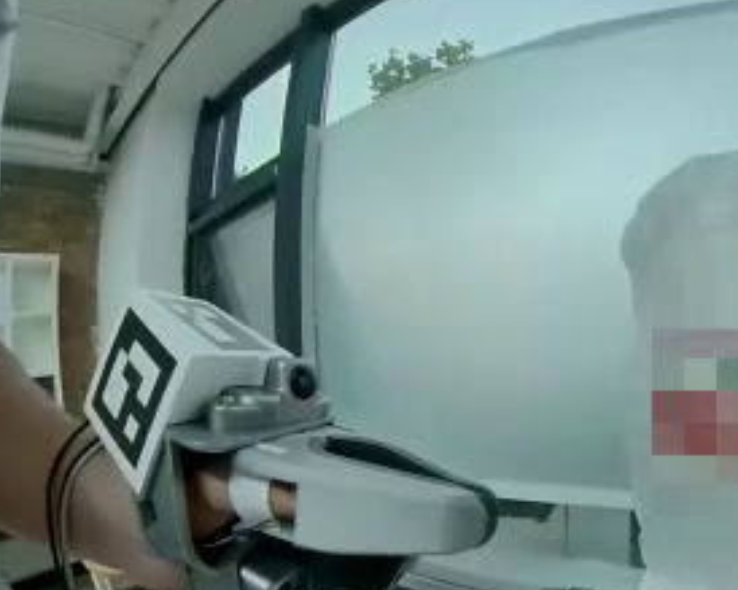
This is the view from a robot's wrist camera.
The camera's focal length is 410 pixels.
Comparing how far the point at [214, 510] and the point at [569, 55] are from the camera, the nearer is the point at [214, 510].
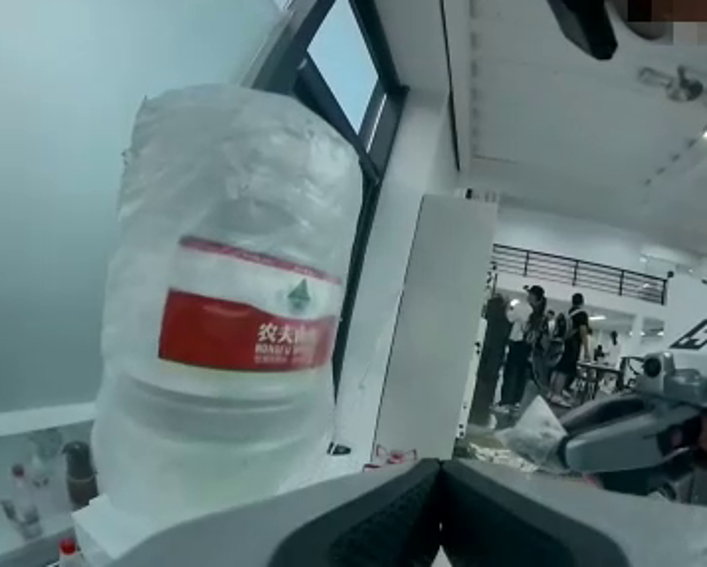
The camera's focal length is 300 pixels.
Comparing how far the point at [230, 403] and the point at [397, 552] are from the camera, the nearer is the point at [397, 552].
